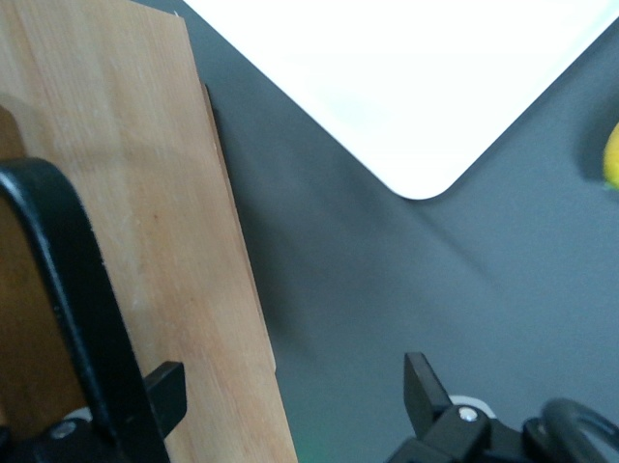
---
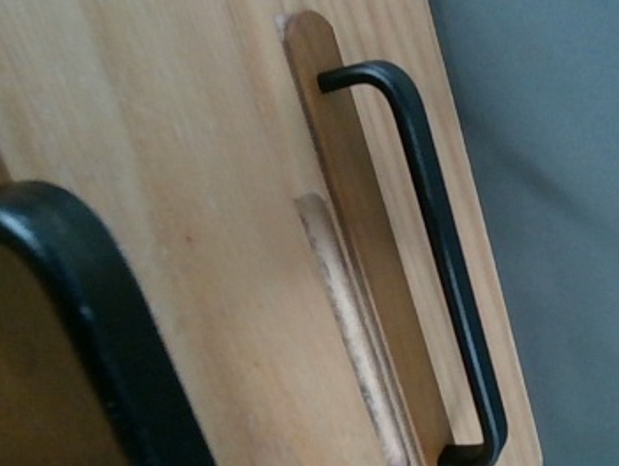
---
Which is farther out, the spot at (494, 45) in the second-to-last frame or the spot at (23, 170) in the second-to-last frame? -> the spot at (494, 45) in the second-to-last frame
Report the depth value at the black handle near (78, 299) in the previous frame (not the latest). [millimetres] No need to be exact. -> around 82 mm
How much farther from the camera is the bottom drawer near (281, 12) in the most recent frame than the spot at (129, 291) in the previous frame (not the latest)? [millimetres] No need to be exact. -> 79 mm
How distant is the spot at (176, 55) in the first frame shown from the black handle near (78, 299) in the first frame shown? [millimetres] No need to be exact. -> around 170 mm
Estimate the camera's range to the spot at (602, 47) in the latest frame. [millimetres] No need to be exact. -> around 312 mm
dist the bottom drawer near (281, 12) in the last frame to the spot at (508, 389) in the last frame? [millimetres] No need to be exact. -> around 240 mm
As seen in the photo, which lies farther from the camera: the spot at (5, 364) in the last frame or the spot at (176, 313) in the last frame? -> the spot at (176, 313) in the last frame
